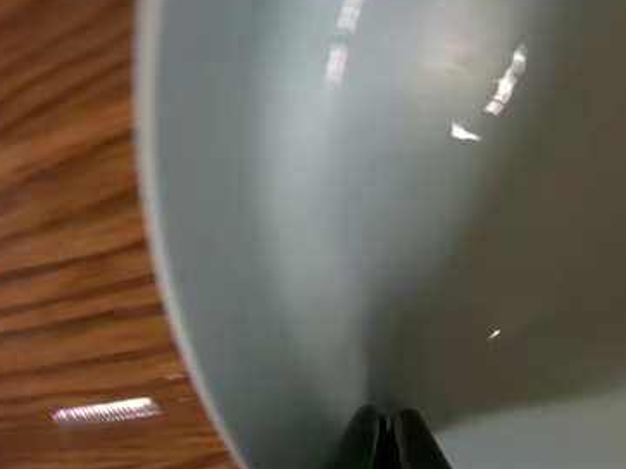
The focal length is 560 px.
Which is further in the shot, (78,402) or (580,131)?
(78,402)

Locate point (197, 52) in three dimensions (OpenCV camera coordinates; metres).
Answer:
(-0.016, -0.025, 0.080)

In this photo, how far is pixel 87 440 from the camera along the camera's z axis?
0.412ft

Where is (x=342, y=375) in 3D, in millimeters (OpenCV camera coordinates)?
(5, 24, 95)

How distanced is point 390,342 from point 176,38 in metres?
0.055

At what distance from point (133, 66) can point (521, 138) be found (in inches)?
2.19

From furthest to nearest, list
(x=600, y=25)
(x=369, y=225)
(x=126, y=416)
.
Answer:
(x=126, y=416) → (x=369, y=225) → (x=600, y=25)

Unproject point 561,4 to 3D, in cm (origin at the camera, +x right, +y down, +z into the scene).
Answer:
(2.9, -2.7, 6.2)

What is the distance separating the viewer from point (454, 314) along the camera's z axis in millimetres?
83

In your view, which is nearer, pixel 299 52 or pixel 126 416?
pixel 299 52

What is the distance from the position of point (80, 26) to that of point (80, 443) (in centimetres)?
8.8

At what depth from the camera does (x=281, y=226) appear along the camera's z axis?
0.287ft

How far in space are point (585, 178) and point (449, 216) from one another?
1.9cm

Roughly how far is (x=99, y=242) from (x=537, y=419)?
79mm

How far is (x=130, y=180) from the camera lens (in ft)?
0.305

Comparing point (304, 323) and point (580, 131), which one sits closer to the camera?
point (580, 131)

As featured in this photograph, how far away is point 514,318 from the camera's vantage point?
80 mm

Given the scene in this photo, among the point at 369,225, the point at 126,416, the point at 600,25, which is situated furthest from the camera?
the point at 126,416

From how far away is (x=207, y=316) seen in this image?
0.319 feet

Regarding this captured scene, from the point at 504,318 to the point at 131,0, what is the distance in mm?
69

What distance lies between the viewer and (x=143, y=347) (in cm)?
10.8

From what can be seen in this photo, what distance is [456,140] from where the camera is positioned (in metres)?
0.073

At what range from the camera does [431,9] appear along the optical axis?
68 mm
